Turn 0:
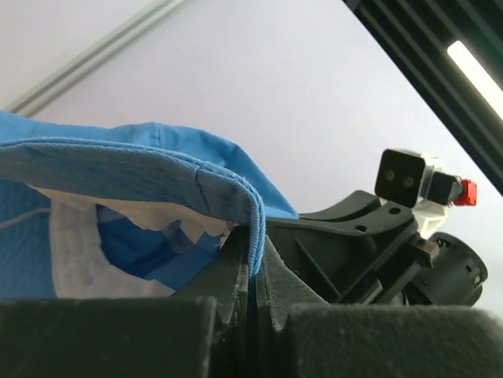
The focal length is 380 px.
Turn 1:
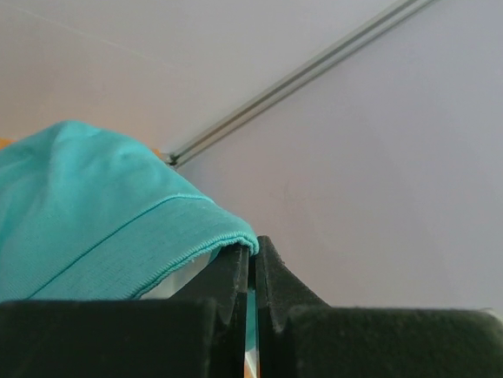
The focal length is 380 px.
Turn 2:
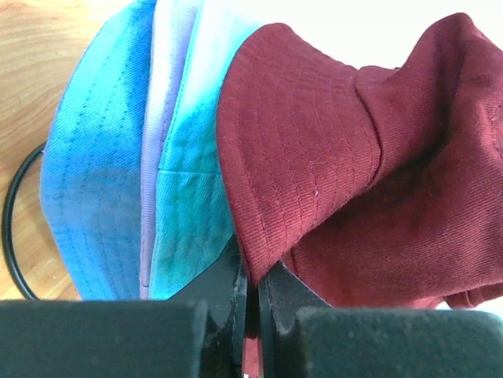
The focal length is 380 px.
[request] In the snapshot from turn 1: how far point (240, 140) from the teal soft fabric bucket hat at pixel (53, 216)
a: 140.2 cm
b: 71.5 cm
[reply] b
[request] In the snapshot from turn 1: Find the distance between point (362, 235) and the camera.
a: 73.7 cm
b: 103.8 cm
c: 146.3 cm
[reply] a
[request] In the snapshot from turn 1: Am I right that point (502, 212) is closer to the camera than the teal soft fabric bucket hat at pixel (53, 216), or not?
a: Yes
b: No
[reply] b
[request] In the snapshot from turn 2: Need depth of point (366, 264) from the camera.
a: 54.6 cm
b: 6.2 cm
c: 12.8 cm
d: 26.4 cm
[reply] c
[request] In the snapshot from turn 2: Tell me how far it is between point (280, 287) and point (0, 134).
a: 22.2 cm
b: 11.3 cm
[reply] a
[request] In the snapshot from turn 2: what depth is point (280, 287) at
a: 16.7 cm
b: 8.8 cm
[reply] b
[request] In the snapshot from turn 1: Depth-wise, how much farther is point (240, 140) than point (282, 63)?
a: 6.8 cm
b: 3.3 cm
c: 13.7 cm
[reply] c
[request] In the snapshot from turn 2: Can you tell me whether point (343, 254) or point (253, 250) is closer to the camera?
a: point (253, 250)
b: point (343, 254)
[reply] a
